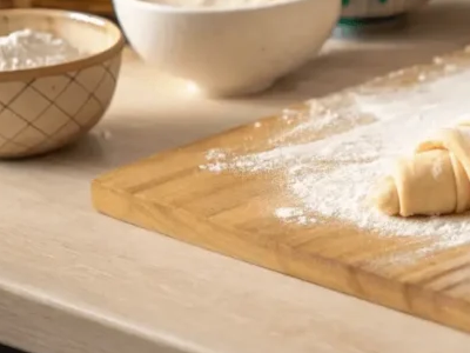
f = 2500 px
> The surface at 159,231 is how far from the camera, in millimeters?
Approximately 1472 mm.
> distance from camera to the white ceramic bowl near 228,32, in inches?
Approximately 64.9 in.
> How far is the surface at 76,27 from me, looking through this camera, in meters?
Approximately 1.637 m.
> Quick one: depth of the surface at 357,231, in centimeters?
Approximately 142.7 cm.
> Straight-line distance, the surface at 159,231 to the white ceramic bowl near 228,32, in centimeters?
Approximately 21.1 cm.
